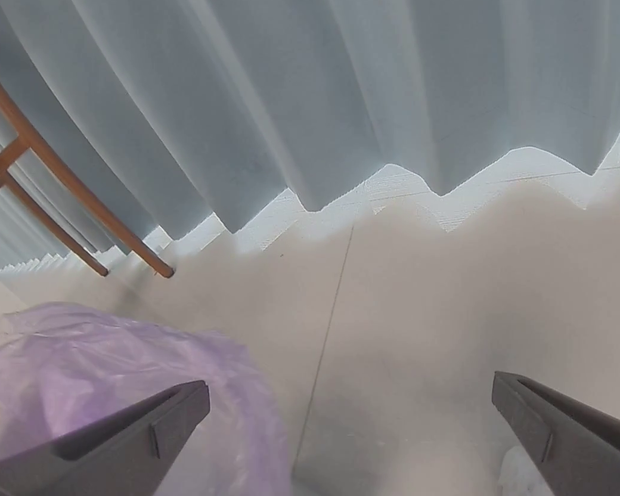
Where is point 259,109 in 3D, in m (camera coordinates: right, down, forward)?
(-0.070, -0.182, 0.387)

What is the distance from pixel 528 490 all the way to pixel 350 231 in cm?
41.1

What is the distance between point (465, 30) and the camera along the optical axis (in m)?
0.280

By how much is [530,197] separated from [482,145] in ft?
0.341

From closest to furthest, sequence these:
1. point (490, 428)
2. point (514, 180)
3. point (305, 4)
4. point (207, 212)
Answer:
1. point (490, 428)
2. point (305, 4)
3. point (514, 180)
4. point (207, 212)

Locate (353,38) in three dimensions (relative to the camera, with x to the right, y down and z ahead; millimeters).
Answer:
(51, -279, 357)

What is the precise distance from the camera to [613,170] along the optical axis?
317 millimetres

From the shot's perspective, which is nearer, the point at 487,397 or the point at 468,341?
the point at 487,397

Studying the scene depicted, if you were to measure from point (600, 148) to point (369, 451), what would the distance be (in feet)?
1.484

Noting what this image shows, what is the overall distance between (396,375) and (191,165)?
437mm

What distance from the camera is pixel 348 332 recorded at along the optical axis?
371mm

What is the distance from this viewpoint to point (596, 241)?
0.277 m

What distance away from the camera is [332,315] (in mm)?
400

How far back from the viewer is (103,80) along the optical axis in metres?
0.481

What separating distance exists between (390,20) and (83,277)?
1.102 metres

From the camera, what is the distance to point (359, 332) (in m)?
0.364

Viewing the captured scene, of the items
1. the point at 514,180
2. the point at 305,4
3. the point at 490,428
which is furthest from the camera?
the point at 514,180

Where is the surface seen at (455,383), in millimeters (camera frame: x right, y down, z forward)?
(141, 136, 271)

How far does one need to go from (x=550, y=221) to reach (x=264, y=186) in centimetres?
47.7

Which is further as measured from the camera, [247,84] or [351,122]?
[351,122]

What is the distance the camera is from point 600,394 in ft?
0.616

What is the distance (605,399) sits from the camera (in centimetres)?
18.3

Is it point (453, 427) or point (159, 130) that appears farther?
point (159, 130)
